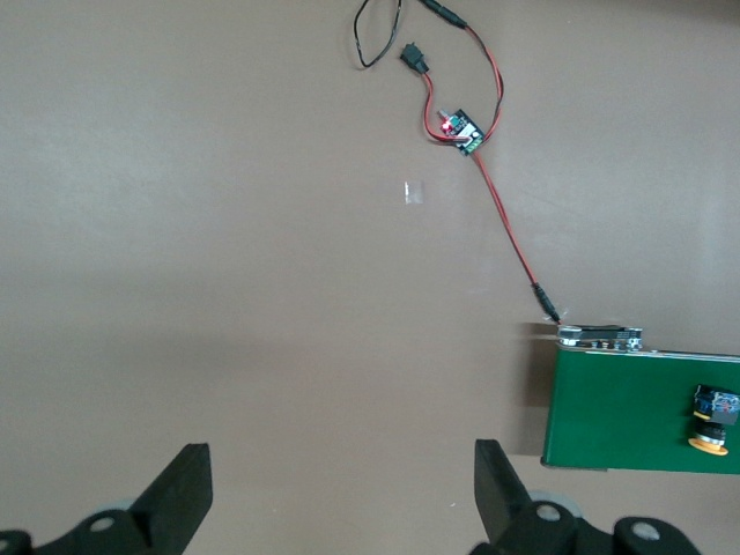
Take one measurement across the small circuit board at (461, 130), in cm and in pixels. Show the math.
Physical size ≈ 5.2 cm
Endpoints: (449, 116), (476, 147)
Apparent size = √((476 - 449)² + (147 - 116)²) = 41 px
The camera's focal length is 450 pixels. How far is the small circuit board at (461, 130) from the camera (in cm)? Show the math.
Distance from the camera = focal length · physical size / apparent size = 450 · 5.2 / 41 = 57.1 cm
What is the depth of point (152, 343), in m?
0.58
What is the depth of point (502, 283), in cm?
59.6
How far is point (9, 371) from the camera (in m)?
0.58
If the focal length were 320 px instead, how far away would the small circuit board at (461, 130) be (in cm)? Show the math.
Distance from the camera = focal length · physical size / apparent size = 320 · 5.2 / 41 = 40.6 cm
